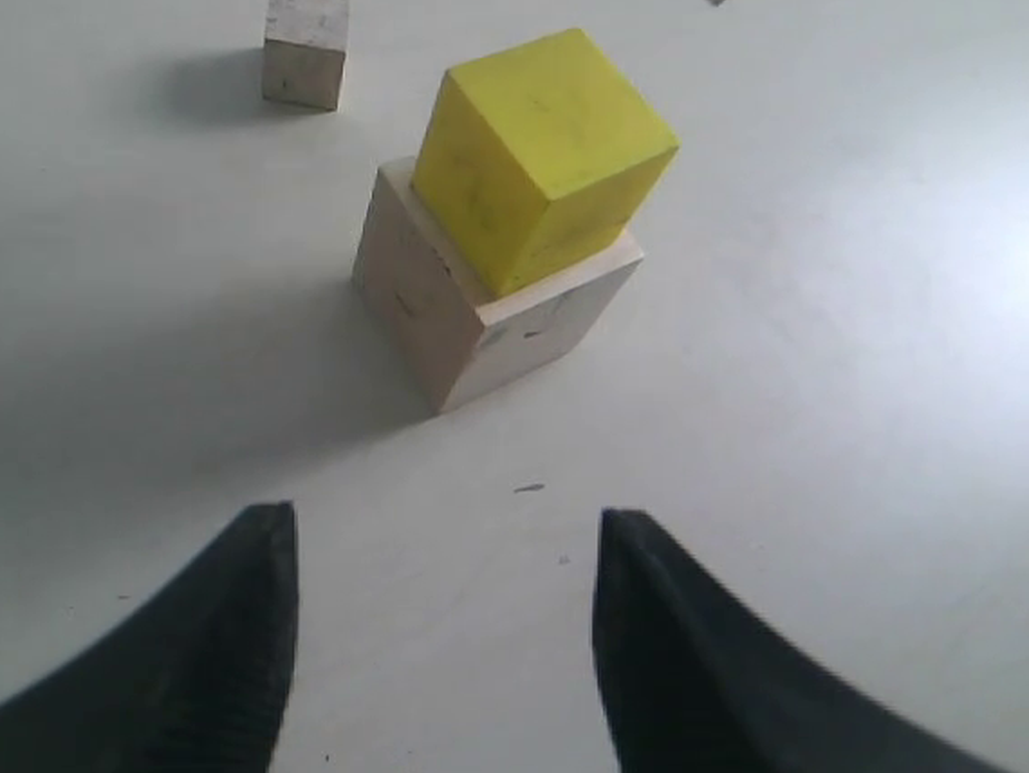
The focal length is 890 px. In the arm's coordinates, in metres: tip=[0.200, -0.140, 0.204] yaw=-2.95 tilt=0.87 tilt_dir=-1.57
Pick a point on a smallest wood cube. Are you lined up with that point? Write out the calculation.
Smallest wood cube: pixel (309, 44)
Going straight down, the gripper lands at: (307, 718)
Offset right in the picture ≈ -0.024 m
Offset up in the picture ≈ 0.291 m
Picture right, in the arm's axes = (cos(yaw), sin(yaw)) = (cos(-2.95), sin(-2.95)) = (-0.982, -0.190)
Picture up, in the arm's axes = (-sin(yaw), cos(yaw)) = (0.190, -0.982)
Move = offset right * picture right + offset up * picture up = -0.024 * (-0.982, -0.190) + 0.291 * (0.190, -0.982) = (0.079, -0.281) m
New position = tip + move = (0.200, -0.140) + (0.079, -0.281) = (0.279, -0.421) m
Distance to move = sqrt(0.079^2 + (-0.281)^2) = 0.292 m
Lined up (within 0.02 m)? 0.292 >= 0.02, so no
